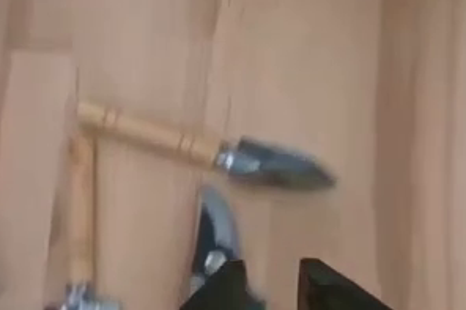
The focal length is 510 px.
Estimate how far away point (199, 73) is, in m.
0.341
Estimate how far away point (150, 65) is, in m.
0.341
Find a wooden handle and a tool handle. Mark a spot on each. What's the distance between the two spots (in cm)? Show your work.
Wooden handle: pixel (189, 145), depth ≈ 32.2 cm
Tool handle: pixel (81, 143), depth ≈ 32.2 cm
Difference in the image plane ≈ 6.9 cm
Depth difference = 32.2 - 32.2 = 0.0 cm
Total distance = sqrt(difference in the image plane^2 + depth difference^2) = sqrt(6.9^2 + 0.0^2) = 6.9 cm
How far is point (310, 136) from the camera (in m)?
0.337
